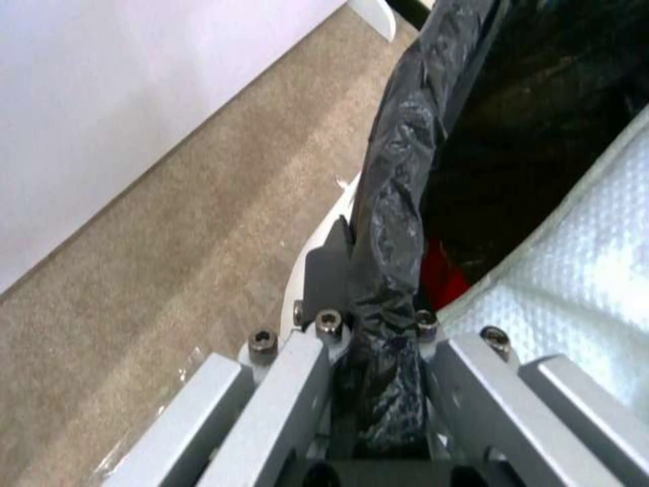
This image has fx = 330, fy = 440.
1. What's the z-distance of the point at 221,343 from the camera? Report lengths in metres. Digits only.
0.446
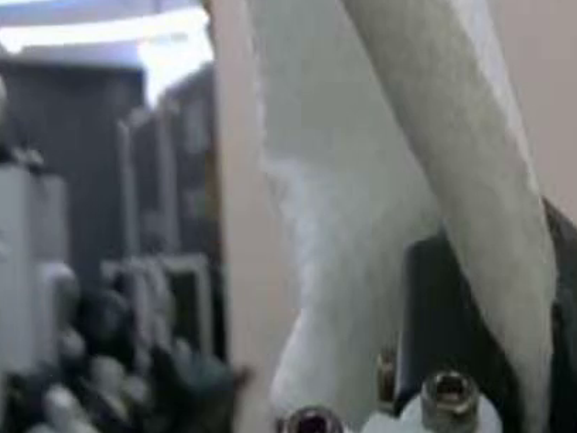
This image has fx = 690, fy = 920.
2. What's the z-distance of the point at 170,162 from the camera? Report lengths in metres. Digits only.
2.763
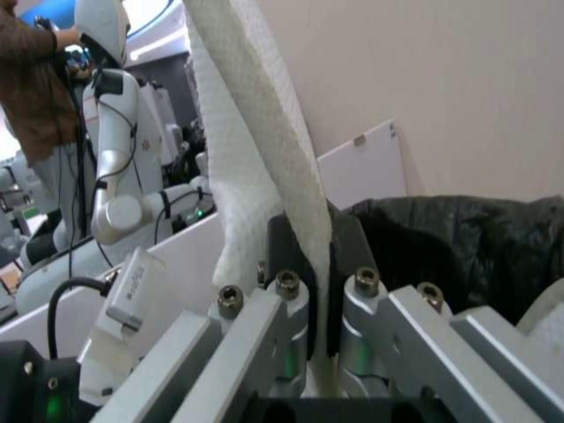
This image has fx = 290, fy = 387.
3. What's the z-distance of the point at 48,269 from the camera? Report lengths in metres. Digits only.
0.863
